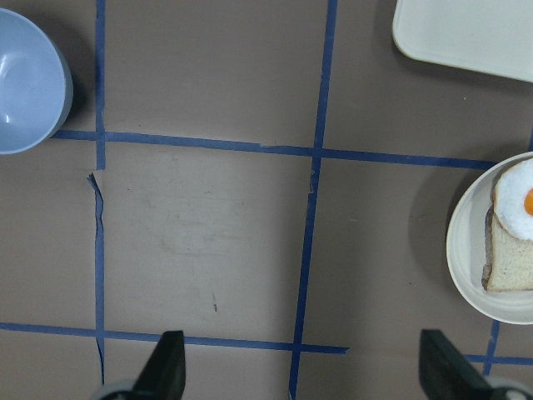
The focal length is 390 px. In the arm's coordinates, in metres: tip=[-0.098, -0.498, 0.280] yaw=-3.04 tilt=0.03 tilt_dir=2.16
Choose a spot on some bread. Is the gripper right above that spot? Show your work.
Bread: pixel (508, 271)
Where the gripper would land: (277, 217)
Offset right in the picture ~ 0.261 m
Offset up in the picture ~ -0.065 m
Picture right, in the arm's axes = (cos(yaw), sin(yaw)) = (cos(-3.04), sin(-3.04)) = (-0.995, -0.101)
Picture up, in the arm's axes = (-sin(yaw), cos(yaw)) = (0.101, -0.995)
Move = offset right * picture right + offset up * picture up = 0.261 * (-0.995, -0.101) + (-0.065) * (0.101, -0.995) = (-0.266, 0.038) m
Goal = tip + move = (-0.098, -0.498) + (-0.266, 0.038) = (-0.364, -0.460) m
Distance to move = sqrt((-0.266)**2 + 0.038**2) = 0.269 m
Lined up (within 0.02 m)? 0.269 >= 0.02, so no
